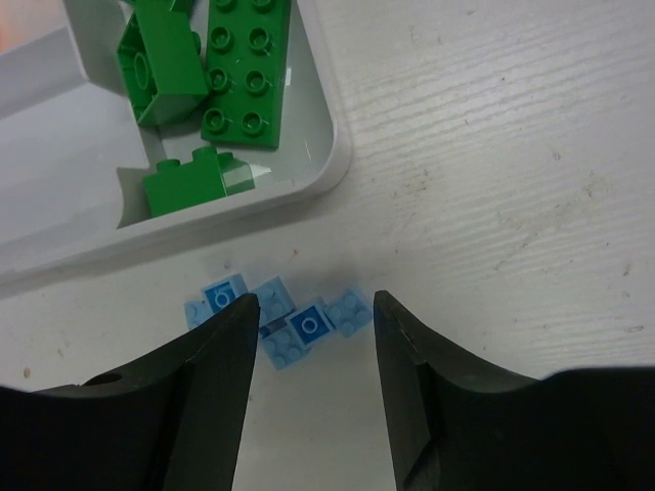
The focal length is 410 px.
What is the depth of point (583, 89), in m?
0.153
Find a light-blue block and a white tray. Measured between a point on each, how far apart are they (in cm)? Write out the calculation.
Light-blue block: at (349, 312), depth ≈ 17.0 cm
White tray: at (76, 152), depth ≈ 18.7 cm
Gap across the image ≈ 14.5 cm
Depth gap = 18.7 - 17.0 = 1.7 cm
Straight-line distance = √(gap across the image² + depth gap²) = √(14.5² + 1.7²) = 14.6 cm
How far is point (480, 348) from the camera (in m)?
0.170
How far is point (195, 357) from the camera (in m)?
0.086
